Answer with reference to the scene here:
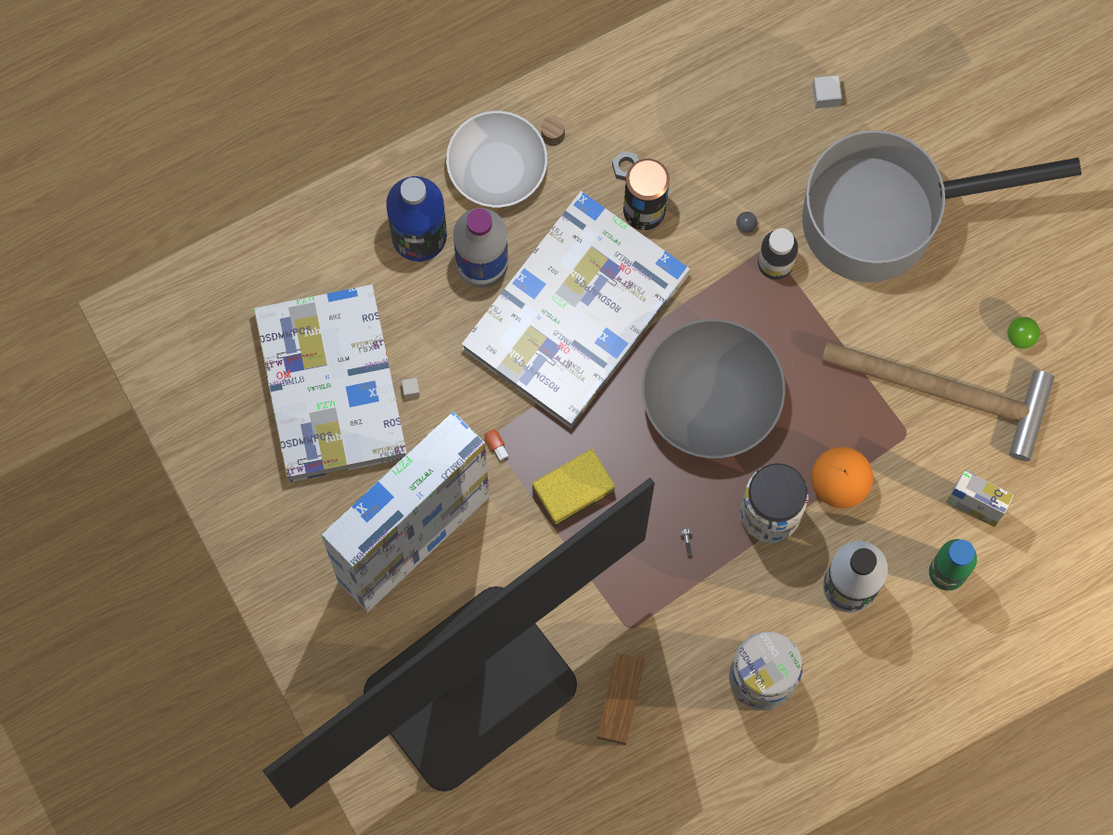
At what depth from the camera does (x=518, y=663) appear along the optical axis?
3696 millimetres

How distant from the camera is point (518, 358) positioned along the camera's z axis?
376.5cm

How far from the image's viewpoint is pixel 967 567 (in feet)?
11.906

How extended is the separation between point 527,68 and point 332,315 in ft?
3.571

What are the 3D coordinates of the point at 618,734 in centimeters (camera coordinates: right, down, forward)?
(7.4, 37.9, 366.3)

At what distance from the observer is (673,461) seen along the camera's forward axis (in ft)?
12.350

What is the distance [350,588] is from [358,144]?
4.041 ft

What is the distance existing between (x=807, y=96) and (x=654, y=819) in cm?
93.3

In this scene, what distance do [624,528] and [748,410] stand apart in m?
0.420

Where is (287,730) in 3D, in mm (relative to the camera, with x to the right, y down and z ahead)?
(-396, 461, 4511)

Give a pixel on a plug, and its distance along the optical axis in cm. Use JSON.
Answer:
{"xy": [496, 443], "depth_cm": 375.5}

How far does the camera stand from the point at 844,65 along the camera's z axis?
3885 mm

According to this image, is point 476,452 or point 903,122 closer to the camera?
point 476,452

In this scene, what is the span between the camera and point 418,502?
344.5cm

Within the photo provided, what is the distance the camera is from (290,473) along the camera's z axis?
3.727m

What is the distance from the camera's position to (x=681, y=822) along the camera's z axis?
3662 mm

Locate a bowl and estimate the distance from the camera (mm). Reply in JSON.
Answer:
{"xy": [496, 159], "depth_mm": 3849}

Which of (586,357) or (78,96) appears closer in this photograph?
(586,357)
